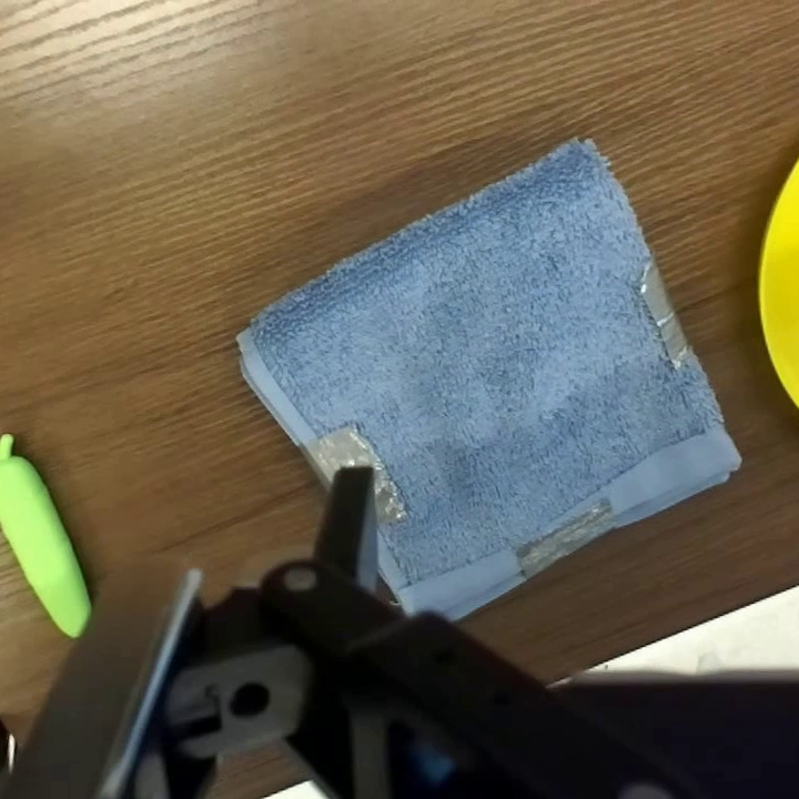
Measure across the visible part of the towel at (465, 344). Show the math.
Physical size: about 16.4 cm
Endpoints: (404, 227), (574, 551)
Apparent size = sqrt((574 - 404)^2 + (551 - 227)^2) = 366 px
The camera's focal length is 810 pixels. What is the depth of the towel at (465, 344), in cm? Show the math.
Distance = focal length * physical size / apparent size = 810 * 16.4 / 366 = 36.3 cm
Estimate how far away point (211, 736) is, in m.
0.112
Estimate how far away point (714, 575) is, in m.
0.410
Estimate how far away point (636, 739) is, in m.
0.078
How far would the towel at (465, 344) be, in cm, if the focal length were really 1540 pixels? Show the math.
Distance = focal length * physical size / apparent size = 1540 * 16.4 / 366 = 69.0 cm
